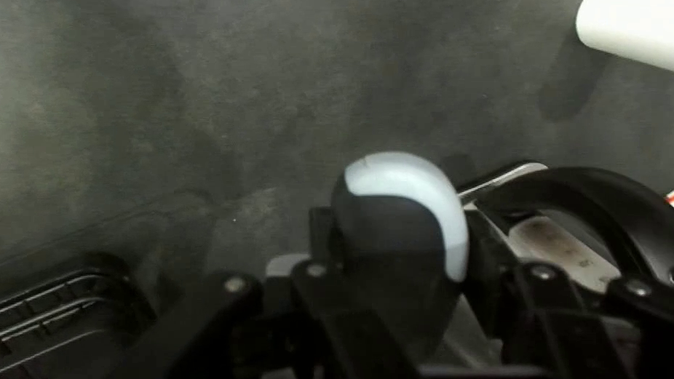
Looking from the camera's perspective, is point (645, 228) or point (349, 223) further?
point (645, 228)

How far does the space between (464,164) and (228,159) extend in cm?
20.4

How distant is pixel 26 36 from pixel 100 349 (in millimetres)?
190

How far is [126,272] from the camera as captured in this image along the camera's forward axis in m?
0.35

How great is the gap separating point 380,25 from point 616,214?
0.20 m

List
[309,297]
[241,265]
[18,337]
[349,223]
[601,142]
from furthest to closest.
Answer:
1. [601,142]
2. [241,265]
3. [18,337]
4. [349,223]
5. [309,297]

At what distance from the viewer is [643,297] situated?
11.9 centimetres

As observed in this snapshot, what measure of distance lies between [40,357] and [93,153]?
0.455 ft

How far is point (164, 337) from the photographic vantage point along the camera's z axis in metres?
0.10

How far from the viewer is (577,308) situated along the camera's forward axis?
111 mm

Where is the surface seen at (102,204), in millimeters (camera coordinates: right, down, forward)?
(-166, 11, 370)

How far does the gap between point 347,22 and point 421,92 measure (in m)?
0.08

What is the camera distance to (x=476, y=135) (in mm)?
456

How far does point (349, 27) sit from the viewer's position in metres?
0.38

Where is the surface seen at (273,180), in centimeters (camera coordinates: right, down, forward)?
(-4.9, -0.7, 40.8)

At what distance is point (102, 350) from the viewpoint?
10.66 inches

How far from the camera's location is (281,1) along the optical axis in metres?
0.35

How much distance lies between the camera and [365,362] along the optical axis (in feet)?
0.29

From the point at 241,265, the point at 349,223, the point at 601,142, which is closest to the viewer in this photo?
the point at 349,223

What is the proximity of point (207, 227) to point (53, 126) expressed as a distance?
131 millimetres

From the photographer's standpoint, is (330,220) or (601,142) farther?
(601,142)

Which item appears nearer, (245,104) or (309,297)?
(309,297)

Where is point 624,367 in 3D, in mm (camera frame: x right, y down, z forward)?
(47, 30, 92)
